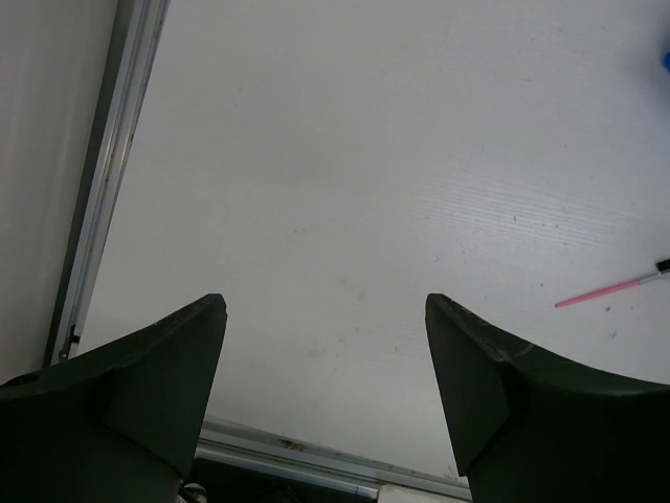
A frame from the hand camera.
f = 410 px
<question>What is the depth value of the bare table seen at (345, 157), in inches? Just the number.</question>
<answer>17</answer>
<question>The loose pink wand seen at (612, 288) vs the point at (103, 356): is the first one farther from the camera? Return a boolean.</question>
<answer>True</answer>
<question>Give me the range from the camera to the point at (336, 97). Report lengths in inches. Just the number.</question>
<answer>17</answer>
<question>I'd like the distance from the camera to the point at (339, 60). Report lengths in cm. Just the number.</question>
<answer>44</answer>
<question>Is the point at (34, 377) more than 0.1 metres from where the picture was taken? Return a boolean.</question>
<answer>False</answer>
